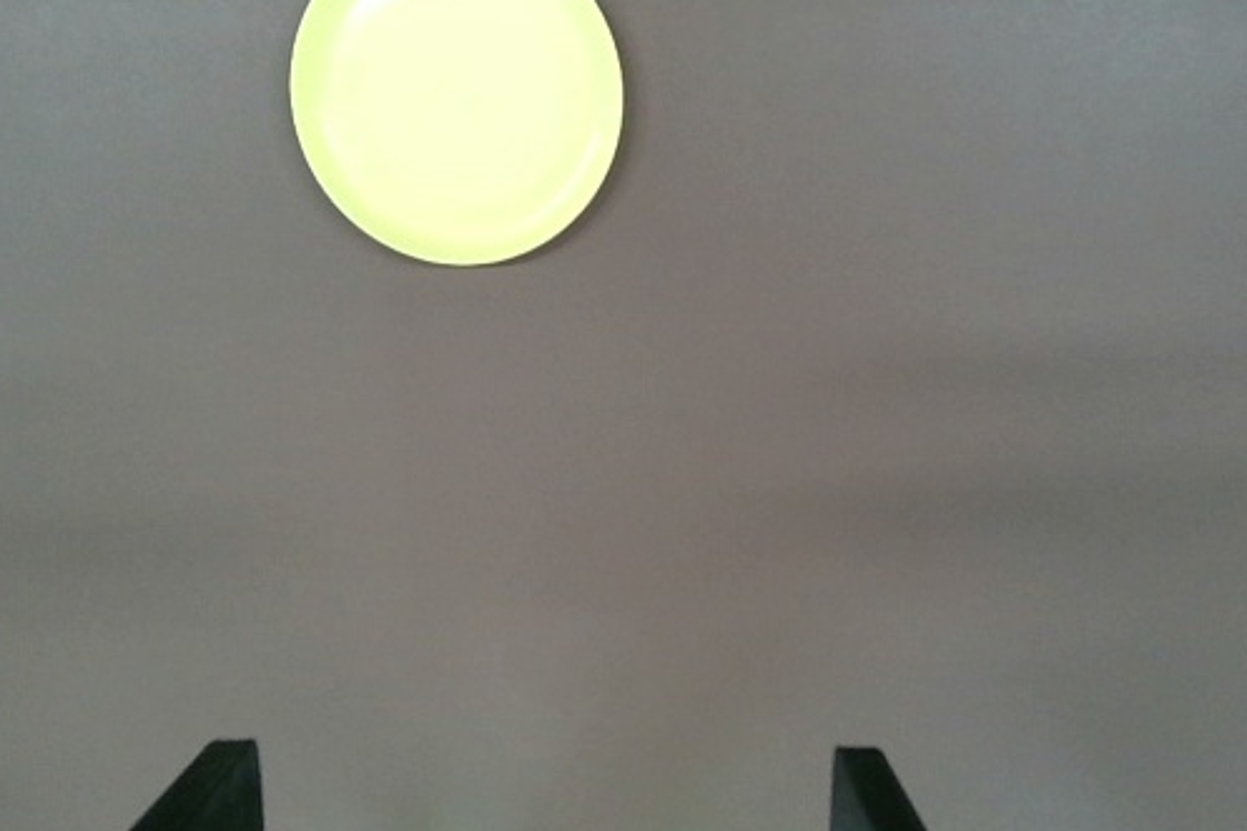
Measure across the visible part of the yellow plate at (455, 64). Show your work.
Real size: about 18.5 cm
Opposite edges: (292, 91), (620, 91)
Size in pixels = 620 - 292 = 328 px
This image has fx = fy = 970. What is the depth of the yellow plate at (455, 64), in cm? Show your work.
Distance = focal length * real size / size in pixels = 970 * 18.5 / 328 = 54.7 cm
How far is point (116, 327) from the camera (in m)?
0.594
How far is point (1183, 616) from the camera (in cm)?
66.3
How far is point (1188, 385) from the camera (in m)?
0.614
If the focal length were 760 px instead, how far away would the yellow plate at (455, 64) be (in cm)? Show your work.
Distance = focal length * real size / size in pixels = 760 * 18.5 / 328 = 42.9 cm
